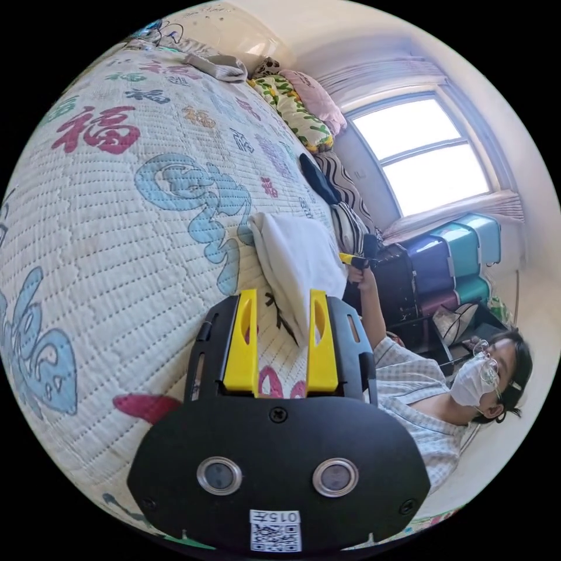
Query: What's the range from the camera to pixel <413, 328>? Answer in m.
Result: 1.056
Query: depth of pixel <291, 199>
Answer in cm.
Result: 37.2
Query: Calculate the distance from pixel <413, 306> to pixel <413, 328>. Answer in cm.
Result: 17.8
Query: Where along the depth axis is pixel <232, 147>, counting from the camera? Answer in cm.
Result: 22.6
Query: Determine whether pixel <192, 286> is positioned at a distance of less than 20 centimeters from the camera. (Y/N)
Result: Y
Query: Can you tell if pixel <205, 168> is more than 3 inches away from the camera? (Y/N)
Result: Y
